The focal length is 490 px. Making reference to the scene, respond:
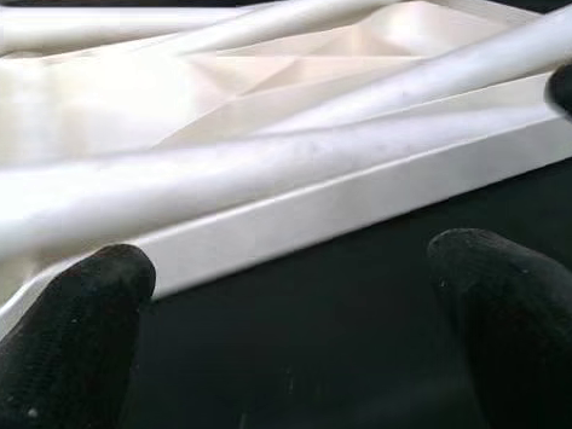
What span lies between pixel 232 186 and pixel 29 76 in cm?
23.9

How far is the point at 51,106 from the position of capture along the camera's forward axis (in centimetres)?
31.6

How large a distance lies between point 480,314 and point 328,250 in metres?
0.140

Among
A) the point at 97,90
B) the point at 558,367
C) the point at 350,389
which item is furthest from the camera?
the point at 97,90

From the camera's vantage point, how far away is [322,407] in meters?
0.164

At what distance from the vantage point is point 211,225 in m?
0.192

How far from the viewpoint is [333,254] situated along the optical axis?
22.0 cm

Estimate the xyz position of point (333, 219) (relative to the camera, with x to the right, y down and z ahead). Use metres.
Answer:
(0.021, 0.002, 0.223)

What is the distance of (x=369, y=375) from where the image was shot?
0.173 metres

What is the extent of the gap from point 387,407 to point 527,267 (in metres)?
0.101

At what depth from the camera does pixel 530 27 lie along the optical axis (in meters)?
0.280

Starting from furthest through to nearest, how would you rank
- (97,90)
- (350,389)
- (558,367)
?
1. (97,90)
2. (350,389)
3. (558,367)

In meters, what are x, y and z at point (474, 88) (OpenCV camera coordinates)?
(0.098, -0.066, 0.262)

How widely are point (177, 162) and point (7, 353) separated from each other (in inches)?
4.92

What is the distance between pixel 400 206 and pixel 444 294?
0.483 feet

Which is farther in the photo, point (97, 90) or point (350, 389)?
point (97, 90)

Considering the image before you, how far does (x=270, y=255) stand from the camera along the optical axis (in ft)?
0.714

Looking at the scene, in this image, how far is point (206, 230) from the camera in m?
0.192

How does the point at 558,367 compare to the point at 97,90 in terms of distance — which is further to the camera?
the point at 97,90

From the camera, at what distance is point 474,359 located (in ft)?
0.279

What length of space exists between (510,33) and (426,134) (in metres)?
0.101

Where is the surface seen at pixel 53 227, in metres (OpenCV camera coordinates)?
(-0.074, 0.004, 0.154)

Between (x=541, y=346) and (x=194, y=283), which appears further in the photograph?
(x=194, y=283)
